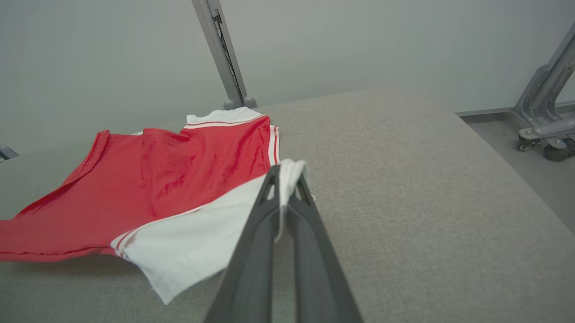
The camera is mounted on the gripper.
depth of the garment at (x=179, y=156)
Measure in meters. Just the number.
0.363

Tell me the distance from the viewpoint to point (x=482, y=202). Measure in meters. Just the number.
0.244

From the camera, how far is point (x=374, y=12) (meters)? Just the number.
0.572

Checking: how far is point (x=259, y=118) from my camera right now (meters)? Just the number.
0.407

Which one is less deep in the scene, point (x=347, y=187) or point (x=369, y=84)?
point (x=347, y=187)

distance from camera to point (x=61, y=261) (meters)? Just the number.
0.260

